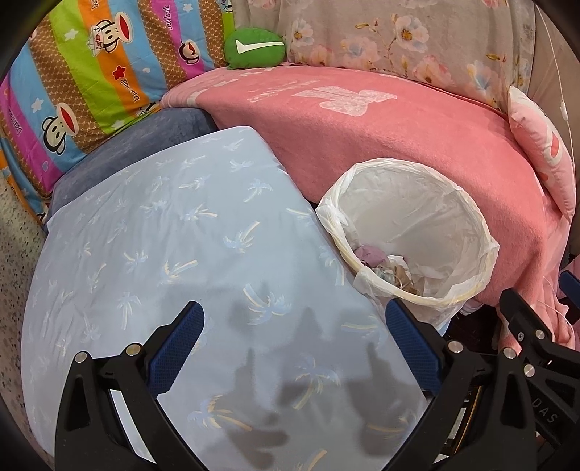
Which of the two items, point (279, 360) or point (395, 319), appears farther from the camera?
point (279, 360)

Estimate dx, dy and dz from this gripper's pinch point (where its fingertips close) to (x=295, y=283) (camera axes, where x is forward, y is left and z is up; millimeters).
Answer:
(91, -1, -12)

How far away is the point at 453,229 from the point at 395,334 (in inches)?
12.07

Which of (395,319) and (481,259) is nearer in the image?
(395,319)

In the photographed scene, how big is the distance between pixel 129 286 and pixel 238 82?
79.7 cm

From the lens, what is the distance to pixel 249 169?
0.359m

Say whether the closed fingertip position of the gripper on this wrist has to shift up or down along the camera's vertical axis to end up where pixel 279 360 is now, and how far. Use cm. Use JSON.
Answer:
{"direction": "down", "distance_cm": 7.3}

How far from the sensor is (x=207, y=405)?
144 mm

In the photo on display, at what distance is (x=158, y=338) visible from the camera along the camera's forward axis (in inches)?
2.86

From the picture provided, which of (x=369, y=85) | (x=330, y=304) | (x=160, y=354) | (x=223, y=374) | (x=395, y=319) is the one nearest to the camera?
(x=160, y=354)

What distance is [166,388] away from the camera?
0.201ft

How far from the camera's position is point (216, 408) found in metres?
0.143

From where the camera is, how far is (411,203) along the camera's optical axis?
0.363m

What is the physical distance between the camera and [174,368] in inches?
2.80

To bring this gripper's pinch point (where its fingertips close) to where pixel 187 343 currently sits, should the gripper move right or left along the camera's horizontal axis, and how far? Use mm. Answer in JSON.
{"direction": "left", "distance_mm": 50}

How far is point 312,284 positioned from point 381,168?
227 millimetres

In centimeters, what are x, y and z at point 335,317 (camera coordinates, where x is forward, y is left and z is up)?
(19.6, -3.7, -7.5)

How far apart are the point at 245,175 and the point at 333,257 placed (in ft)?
0.675

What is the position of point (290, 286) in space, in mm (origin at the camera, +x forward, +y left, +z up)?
(220, 4, -49)

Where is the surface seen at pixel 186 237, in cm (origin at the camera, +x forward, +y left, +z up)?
(26.9, 14.4, -0.1)

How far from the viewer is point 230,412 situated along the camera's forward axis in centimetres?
14.1

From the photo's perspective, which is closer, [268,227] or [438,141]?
[268,227]

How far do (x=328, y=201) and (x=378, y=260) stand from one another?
0.214 metres

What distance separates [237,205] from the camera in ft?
0.990

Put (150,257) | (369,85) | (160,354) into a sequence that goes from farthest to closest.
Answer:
(369,85) → (150,257) → (160,354)

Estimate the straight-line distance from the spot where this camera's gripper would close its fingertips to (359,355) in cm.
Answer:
9.8

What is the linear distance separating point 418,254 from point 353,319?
0.294 m
